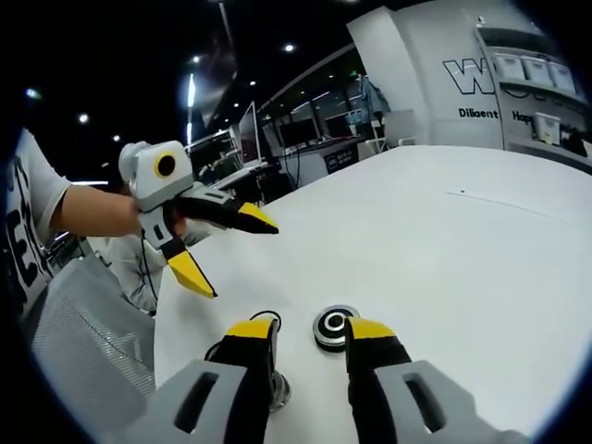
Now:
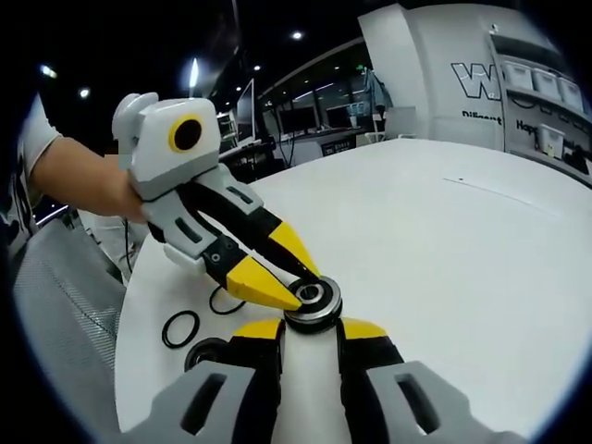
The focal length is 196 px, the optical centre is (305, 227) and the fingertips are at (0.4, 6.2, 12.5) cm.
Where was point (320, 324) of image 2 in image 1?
[340, 346]
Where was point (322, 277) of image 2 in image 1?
[343, 307]
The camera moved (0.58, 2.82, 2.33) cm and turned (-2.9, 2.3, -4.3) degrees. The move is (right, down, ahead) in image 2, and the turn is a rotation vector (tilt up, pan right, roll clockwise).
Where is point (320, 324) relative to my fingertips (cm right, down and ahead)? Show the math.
In image 1: (340, 346)
Lens distortion: too large to triangulate
Depth ≈ 11.4 cm
Right of the camera ≈ 1.0 cm
Down from the camera ≈ 6.1 cm
Offset = (right, down, depth) - fingertips = (1.0, 6.1, 11.4) - (0.4, 6.2, 12.5) = (0.6, -0.1, -1.1) cm
Between the fingers? yes
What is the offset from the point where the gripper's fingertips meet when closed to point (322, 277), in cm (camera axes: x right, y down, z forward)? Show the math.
In image 1: (343, 307)
Lens distortion: too large to triangulate
Depth ≈ 13.9 cm
Right of the camera = (x - centre x) * depth / focal length = (322 - 305) * 13.9 / 196 = 1.2 cm
Down from the camera = (y - centre y) * depth / focal length = (277 - 227) * 13.9 / 196 = 3.5 cm
Offset = (right, down, depth) - fingertips = (1.2, 3.5, 13.9) - (0.4, 6.2, 12.5) = (0.8, -2.7, 1.4) cm
Between the fingers? no
